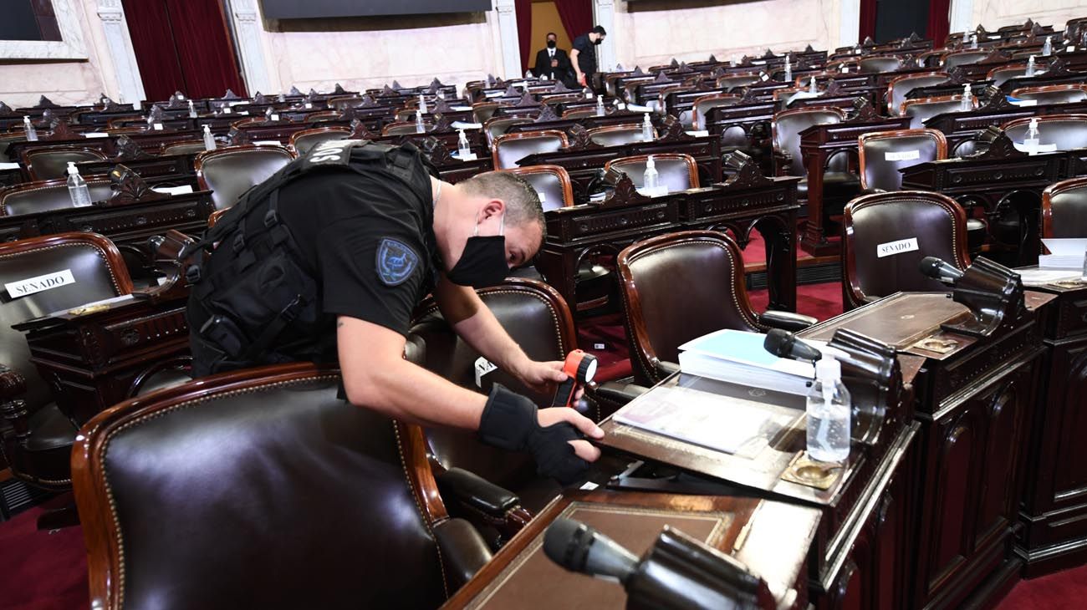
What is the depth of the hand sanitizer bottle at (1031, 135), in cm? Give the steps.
Opposite edges: (1031, 118), (1031, 153)
Real size parallel to the image plane ≈ 16.8 cm
Size in the image = 153 − 118 = 35 px
Focal length ≈ 640 px
Distance = focal length × real size ÷ size in the image = 640 × 16.8 ÷ 35 = 307.2 cm
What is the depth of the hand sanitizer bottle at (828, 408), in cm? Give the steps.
Opposite edges: (828, 353), (828, 463)
Real size parallel to the image plane ≈ 15.0 cm
Size in the image = 463 − 353 = 110 px
Distance = focal length × real size ÷ size in the image = 640 × 15.0 ÷ 110 = 87.3 cm
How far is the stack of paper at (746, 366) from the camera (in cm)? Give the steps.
Opposite edges: (679, 347), (814, 371)
Real size parallel to the image plane ≈ 24.2 cm
Size in the image = √((814 − 679)² + (371 − 347)²) = 137 px
Distance = focal length × real size ÷ size in the image = 640 × 24.2 ÷ 137 = 113.1 cm
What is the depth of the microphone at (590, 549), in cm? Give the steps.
Opposite edges: (545, 531), (632, 574)
Real size parallel to the image plane ≈ 8.3 cm
Size in the image = √((632 − 545)² + (574 − 531)²) = 97 px
Distance = focal length × real size ÷ size in the image = 640 × 8.3 ÷ 97 = 54.8 cm
